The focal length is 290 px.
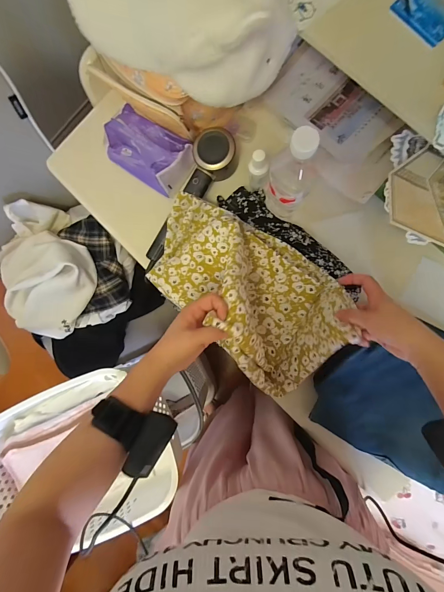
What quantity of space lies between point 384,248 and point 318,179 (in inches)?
6.65

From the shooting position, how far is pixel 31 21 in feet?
2.691

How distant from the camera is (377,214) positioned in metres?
0.494

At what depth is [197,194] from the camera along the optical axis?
1.756ft

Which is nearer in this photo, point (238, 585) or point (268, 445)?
point (238, 585)

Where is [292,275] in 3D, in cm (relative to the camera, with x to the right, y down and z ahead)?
(11.6, -3.3, 48.0)

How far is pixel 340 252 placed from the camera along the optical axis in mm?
546

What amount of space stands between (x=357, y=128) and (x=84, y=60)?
0.498 metres

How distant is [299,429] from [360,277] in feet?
1.031

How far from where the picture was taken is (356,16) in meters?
0.405

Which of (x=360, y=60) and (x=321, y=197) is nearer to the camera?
(x=360, y=60)

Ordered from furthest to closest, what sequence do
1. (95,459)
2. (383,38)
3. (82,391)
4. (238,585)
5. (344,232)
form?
(82,391) → (344,232) → (383,38) → (95,459) → (238,585)

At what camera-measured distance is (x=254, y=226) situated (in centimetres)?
52.0

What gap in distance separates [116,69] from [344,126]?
1.223 feet

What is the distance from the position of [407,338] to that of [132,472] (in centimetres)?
34.3

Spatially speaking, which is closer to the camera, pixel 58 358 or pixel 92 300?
pixel 92 300

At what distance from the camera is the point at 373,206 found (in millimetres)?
494

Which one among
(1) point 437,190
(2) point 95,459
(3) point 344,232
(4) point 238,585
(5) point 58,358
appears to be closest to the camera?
(4) point 238,585

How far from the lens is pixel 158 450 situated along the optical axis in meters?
0.330

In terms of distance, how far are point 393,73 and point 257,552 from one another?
0.575m

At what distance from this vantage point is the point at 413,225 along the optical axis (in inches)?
18.39

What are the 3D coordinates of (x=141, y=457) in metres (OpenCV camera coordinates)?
(-0.090, 0.180, 0.324)

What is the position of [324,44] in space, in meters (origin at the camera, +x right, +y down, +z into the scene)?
(0.146, -0.357, 0.413)
